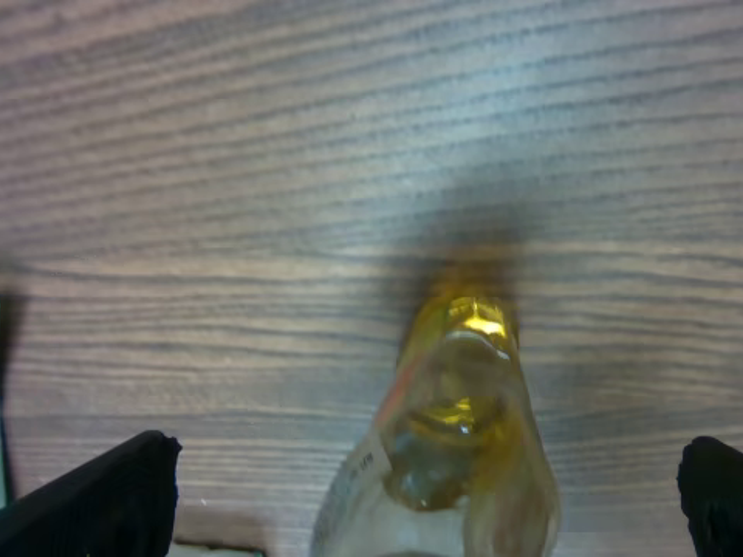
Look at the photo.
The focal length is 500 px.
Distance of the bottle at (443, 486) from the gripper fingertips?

Estimated at 0.013 meters.

